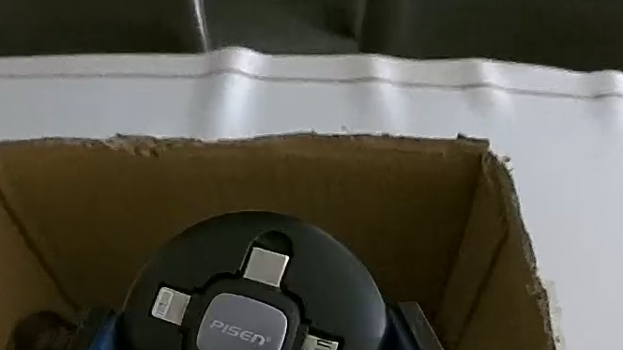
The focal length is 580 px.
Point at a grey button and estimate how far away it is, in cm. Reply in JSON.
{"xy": [239, 333], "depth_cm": 10.1}
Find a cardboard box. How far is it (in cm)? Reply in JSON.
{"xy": [36, 223], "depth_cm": 28.5}
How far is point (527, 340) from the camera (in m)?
0.17
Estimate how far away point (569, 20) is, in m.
0.58
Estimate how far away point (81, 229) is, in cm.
28.3
